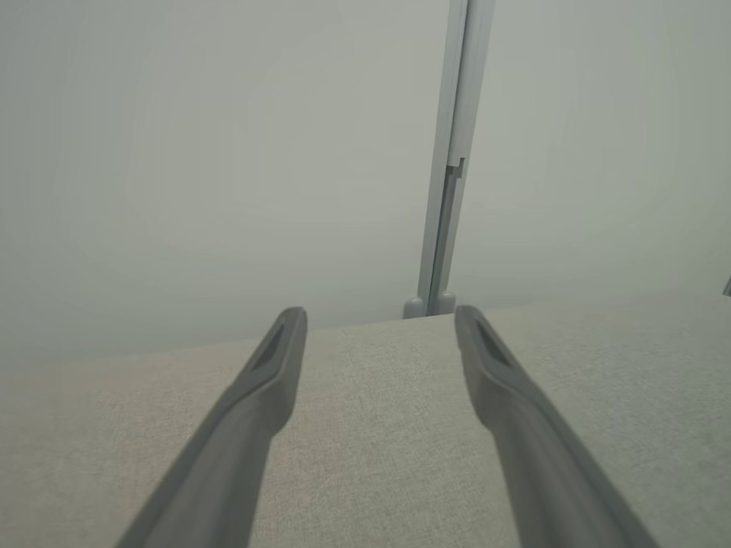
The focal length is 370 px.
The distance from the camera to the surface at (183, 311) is 25 inches.
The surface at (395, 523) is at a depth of 8 inches.
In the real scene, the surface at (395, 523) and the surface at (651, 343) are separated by 14 inches, point to point.
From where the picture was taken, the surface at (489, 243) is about 30 inches away.
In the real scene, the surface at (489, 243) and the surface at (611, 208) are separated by 12 inches, point to point.
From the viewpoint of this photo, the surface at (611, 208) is 32 inches away.
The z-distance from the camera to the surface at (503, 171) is 28 inches.
